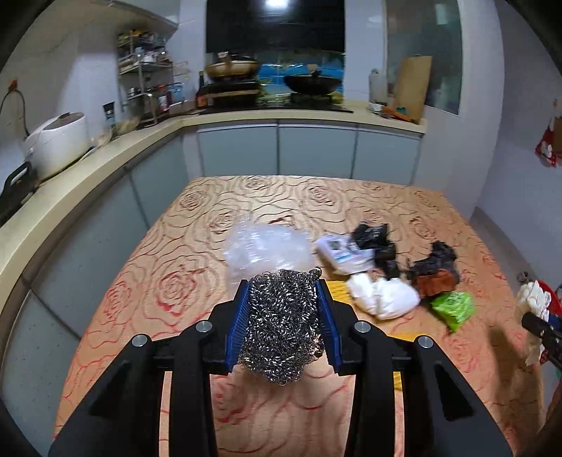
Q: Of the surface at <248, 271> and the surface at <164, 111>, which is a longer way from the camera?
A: surface at <164, 111>
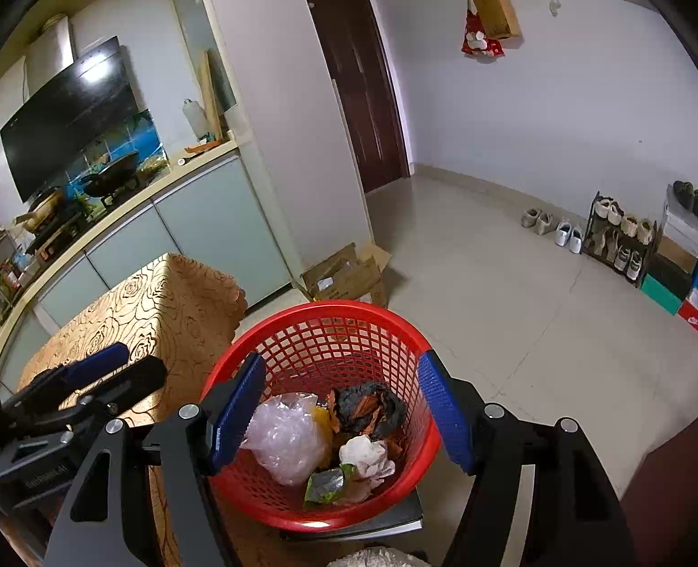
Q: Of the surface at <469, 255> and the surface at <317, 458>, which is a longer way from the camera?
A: surface at <469, 255>
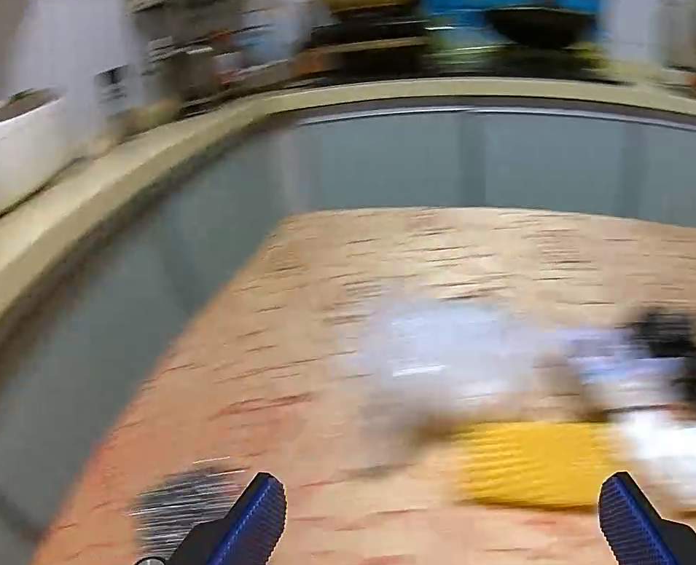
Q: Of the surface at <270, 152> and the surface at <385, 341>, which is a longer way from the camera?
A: surface at <270, 152>
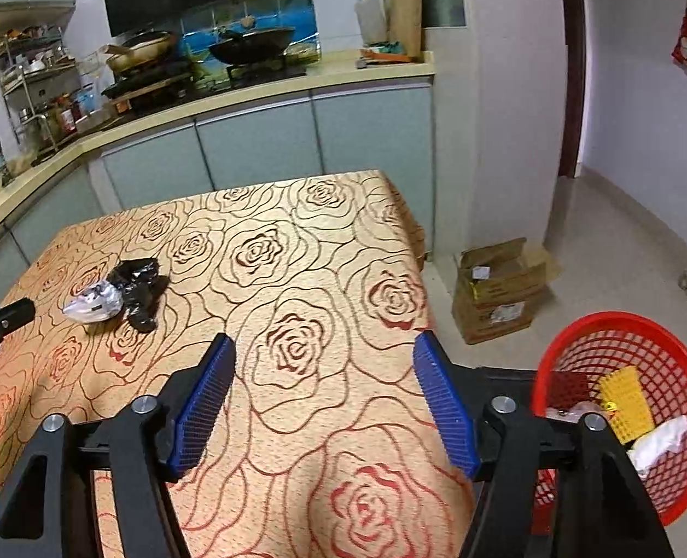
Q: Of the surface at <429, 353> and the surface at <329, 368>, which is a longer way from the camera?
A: surface at <329, 368>
